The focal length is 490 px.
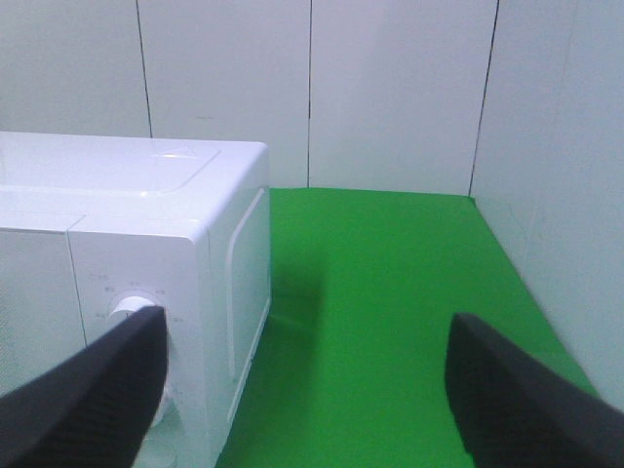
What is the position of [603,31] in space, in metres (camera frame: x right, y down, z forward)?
(0.302, -0.192, 0.512)

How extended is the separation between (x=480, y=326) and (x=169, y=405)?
337 mm

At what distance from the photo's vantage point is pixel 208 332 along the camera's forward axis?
1.235ft

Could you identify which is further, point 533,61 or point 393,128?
point 393,128

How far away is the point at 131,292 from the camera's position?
14.17 inches

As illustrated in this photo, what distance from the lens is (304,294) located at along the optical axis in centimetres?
66.4

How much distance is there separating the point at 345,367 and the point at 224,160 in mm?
259

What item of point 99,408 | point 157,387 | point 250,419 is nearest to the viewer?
point 99,408

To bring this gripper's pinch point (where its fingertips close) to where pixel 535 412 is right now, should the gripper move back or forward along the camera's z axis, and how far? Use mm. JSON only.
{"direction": "back", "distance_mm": 37}

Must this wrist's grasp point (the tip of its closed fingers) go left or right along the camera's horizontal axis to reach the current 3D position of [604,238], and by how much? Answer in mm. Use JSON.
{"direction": "right", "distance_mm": 301}

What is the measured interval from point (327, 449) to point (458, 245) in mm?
446

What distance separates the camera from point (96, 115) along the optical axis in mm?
926

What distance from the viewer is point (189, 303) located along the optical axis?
0.361m

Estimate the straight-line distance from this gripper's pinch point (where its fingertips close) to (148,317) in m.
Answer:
0.040

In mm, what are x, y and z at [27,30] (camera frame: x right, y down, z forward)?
(-503, -328, 870)

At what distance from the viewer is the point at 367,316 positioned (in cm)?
62.0

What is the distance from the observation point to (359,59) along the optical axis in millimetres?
868

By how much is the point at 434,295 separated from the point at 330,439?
272mm

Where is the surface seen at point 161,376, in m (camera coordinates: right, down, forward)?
(-0.035, 0.037, 0.114)

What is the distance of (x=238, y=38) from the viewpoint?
2.823 feet

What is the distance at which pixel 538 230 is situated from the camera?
0.653 m

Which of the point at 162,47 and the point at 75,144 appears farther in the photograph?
the point at 162,47

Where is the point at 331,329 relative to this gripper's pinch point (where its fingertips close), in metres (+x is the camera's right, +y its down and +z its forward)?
(0.022, 0.106, 0.475)

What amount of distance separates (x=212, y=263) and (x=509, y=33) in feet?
2.146

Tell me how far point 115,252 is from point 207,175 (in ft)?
0.401

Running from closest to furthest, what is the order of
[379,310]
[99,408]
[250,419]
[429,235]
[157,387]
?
[99,408]
[157,387]
[250,419]
[379,310]
[429,235]
